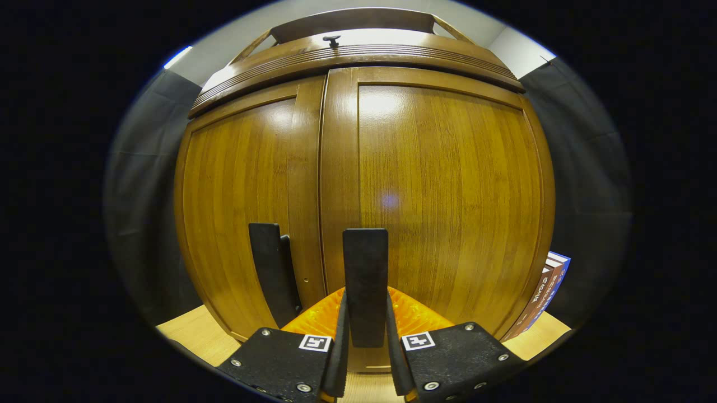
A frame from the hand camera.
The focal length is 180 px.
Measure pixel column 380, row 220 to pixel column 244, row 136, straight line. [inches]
approx. 7.6in
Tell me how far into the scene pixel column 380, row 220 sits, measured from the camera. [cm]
approx. 15.9cm
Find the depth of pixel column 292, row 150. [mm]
approx. 162mm
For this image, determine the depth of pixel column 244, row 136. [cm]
approx. 16.9cm
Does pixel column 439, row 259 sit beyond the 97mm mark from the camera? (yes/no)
yes
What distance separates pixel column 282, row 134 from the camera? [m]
approx. 0.165m
